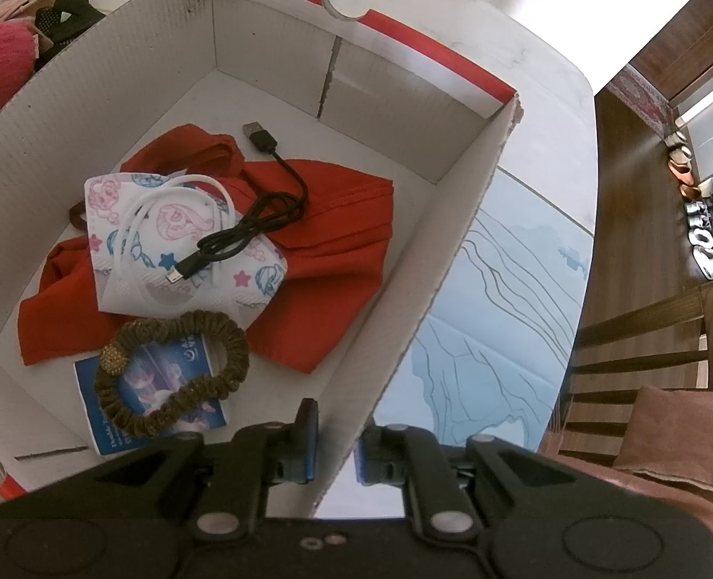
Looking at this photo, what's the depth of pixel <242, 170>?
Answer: 0.217 meters
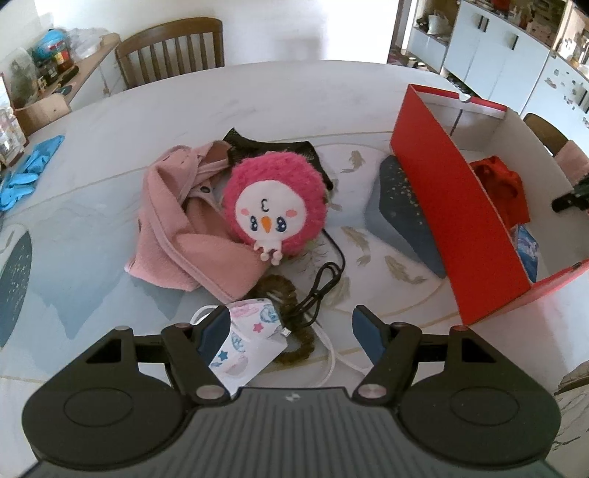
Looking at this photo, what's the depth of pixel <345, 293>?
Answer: 0.259 meters
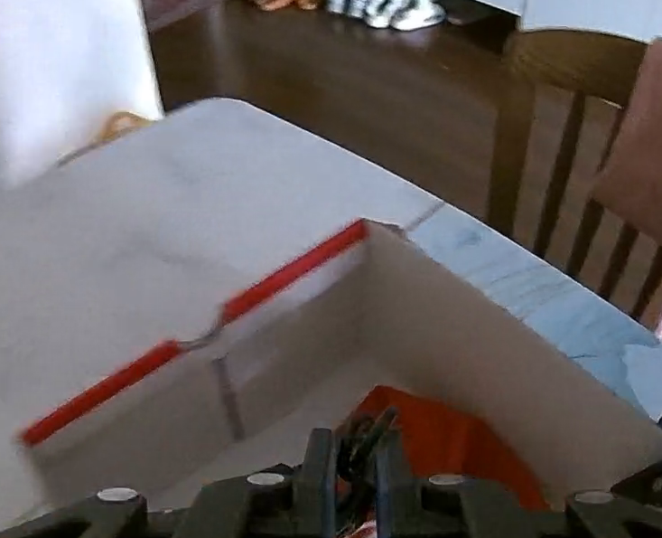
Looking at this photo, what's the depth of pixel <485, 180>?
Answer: 1.723 meters
